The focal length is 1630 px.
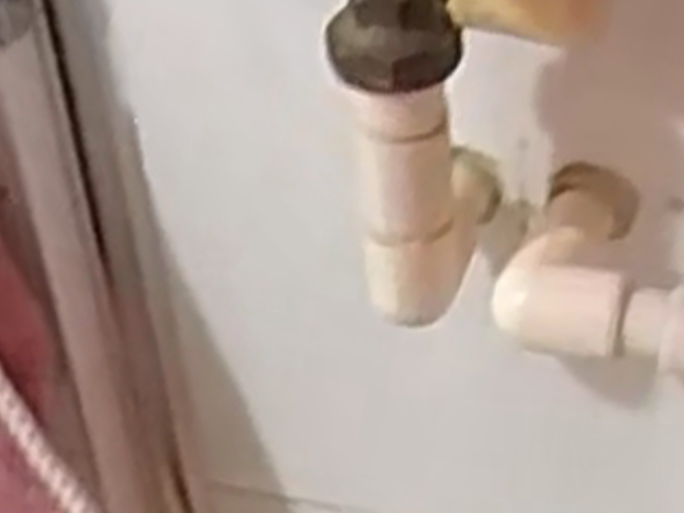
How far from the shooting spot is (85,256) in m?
0.76

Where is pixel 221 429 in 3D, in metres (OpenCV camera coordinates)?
(-0.057, 0.083, 0.786)

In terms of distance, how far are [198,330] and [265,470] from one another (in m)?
0.08

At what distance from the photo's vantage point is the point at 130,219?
0.73 m

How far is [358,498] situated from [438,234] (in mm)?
246

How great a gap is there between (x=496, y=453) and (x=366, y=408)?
0.06 m

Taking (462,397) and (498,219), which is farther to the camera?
(462,397)

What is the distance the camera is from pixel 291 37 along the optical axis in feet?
1.99

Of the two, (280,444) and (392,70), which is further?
(280,444)

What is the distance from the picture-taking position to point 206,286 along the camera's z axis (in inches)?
29.04

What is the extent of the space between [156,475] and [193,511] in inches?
1.07

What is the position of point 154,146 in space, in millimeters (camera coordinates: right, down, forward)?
(-79, -47, 703)

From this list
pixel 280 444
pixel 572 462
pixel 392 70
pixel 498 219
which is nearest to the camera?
pixel 392 70

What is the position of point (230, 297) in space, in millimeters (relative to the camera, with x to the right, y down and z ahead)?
(-50, 18, 735)

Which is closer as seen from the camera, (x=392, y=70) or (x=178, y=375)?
(x=392, y=70)

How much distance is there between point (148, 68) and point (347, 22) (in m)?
0.18

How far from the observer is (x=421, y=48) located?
510 mm

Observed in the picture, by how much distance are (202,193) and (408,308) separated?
0.529ft

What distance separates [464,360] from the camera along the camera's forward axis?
0.69 metres

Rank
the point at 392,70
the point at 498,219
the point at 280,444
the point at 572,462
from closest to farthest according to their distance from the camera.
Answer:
the point at 392,70 < the point at 498,219 < the point at 572,462 < the point at 280,444

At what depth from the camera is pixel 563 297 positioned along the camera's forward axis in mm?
563

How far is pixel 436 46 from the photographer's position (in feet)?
1.68

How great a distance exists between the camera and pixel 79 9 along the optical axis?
26.62 inches
